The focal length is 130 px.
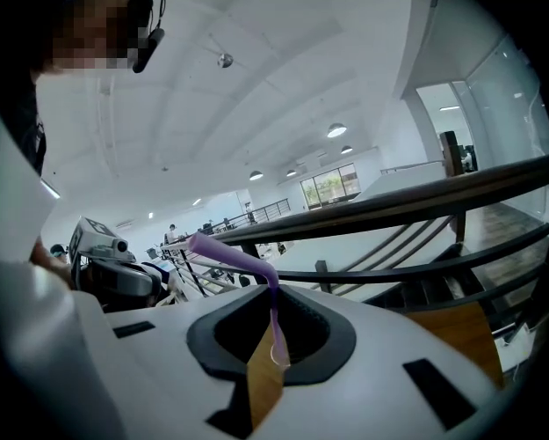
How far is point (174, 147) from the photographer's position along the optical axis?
316.7cm

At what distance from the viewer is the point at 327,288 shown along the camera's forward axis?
2128 mm

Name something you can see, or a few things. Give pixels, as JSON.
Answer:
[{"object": "straw", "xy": [228, 254]}]

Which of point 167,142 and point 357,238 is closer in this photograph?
point 357,238

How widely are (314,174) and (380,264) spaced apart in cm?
591.1

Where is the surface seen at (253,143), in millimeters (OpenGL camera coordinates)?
(-811, 2977, -4687)

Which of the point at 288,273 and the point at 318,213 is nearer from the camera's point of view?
the point at 318,213

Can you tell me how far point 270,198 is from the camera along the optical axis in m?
6.793

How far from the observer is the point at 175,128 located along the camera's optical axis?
8.231 ft

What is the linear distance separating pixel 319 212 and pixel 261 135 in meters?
5.042

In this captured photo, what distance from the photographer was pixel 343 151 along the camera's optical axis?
5204 mm

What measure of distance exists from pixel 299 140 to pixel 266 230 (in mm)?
5972

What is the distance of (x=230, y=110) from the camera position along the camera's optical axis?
276.4 centimetres

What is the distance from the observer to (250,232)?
0.540 metres

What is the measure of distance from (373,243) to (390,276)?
1702 mm

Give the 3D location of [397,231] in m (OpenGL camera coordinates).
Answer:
(1.617, -0.141, -1.377)

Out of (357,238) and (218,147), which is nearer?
(357,238)

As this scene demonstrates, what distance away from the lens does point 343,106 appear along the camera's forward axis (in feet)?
10.952
